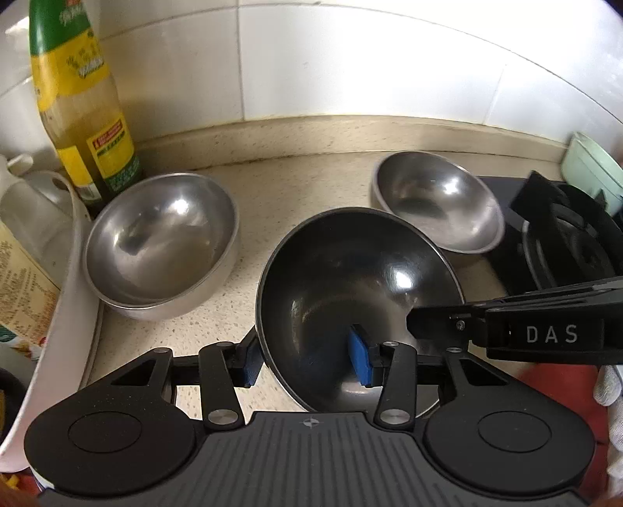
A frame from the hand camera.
In this picture, how far from the camera is the speckled beige desk @ (295,182)?

0.283 metres

What depth does the camera see pixel (237,335) at?

0.190 metres

Any idea how far pixel (328,184) is from pixel (560,254)?

0.241 metres

Next: depth of pixel (328,184) minus depth of pixel (332,217).

0.136 metres

How far off is the speckled beige desk @ (295,182) from pixel (237,335)?

0.163 metres

is pixel (238,58) closer than 0.4 metres to the camera
(Y/N)

Y

how about pixel (435,434), is it farther than 0.1 metres from the camera
(Y/N)

N

